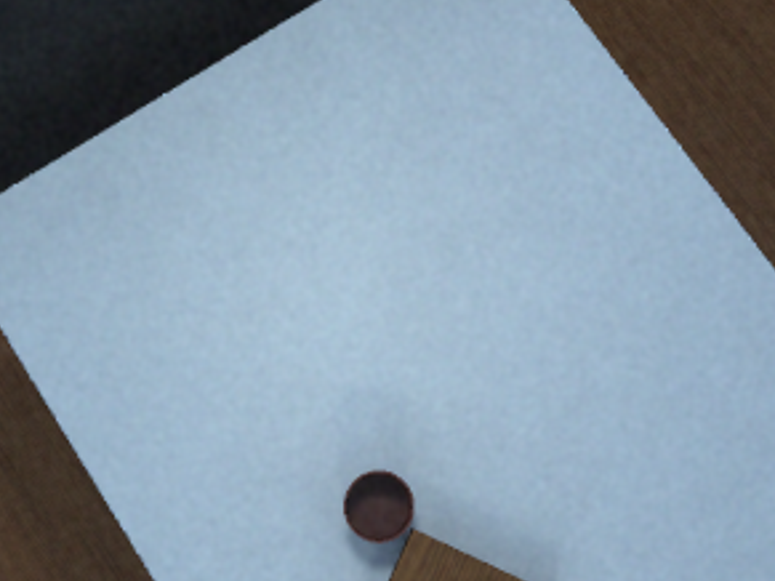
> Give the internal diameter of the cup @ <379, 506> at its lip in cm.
5.6
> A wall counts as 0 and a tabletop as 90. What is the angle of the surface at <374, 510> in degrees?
90
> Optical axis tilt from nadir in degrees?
12
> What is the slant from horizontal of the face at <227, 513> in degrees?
0
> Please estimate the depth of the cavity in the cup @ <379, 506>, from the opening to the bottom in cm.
4.8
